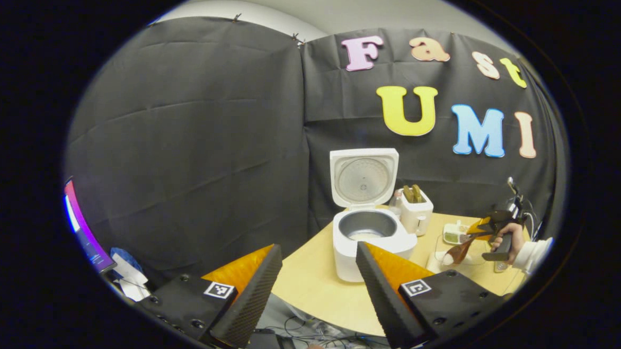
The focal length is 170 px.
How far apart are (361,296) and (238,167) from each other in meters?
0.82

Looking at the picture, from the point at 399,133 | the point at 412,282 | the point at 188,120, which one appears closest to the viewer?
the point at 412,282

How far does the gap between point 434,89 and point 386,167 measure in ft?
2.24

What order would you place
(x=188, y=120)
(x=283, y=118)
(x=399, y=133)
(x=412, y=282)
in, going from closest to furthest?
(x=412, y=282)
(x=188, y=120)
(x=399, y=133)
(x=283, y=118)

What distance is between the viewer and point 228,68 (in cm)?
65.4

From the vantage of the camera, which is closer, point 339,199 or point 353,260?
point 353,260

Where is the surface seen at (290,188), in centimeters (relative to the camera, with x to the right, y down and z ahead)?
(-13.2, 10.3, 110.6)

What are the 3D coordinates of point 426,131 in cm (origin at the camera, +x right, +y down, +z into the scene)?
(65.5, -27.7, 76.8)

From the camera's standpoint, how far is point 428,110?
28.34 inches

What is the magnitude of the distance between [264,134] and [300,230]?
2.622 ft

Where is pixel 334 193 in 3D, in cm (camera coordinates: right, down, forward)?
(9.4, 8.5, 65.4)

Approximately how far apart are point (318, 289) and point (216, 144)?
2.613 feet

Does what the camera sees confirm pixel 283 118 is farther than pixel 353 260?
Yes

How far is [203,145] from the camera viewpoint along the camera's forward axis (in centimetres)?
64.0

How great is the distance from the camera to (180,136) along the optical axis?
0.54 m

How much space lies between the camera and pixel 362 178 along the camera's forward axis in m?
0.63

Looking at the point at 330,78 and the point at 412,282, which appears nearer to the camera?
the point at 412,282

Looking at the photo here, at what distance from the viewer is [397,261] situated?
94mm

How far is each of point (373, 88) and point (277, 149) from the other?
2.446 ft

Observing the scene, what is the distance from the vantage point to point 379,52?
0.77m

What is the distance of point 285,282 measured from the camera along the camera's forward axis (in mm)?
491

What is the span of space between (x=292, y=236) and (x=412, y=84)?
1.39 m

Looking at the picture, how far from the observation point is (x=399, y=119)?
2.754ft
